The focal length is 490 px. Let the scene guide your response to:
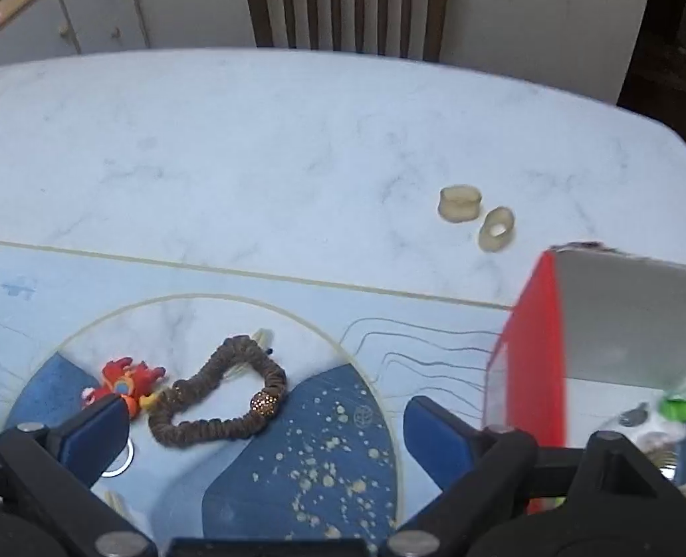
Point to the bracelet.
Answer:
(207, 424)

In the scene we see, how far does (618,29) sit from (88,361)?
1.31 meters

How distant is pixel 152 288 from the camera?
32.2 cm

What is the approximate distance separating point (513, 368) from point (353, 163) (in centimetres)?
23.1

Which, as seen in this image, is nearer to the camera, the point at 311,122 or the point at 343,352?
the point at 343,352

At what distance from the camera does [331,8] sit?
1026 mm

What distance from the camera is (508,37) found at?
1.08 meters

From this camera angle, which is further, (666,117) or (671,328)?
(666,117)

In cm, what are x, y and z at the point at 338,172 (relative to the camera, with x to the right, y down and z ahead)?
(-0.2, -8.4, 39.0)

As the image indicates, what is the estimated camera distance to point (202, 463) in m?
0.25

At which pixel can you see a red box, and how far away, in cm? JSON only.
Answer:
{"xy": [533, 365], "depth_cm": 19.7}

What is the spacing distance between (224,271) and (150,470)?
143 millimetres

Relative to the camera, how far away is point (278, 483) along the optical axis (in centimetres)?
24.8

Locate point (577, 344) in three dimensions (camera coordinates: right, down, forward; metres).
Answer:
(0.132, 0.036, 0.253)

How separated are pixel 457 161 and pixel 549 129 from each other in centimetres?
12.0

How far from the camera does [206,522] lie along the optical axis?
0.23m

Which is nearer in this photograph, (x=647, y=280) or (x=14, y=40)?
(x=647, y=280)

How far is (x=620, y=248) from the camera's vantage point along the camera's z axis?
35.0 centimetres

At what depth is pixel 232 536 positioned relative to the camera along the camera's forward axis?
229mm
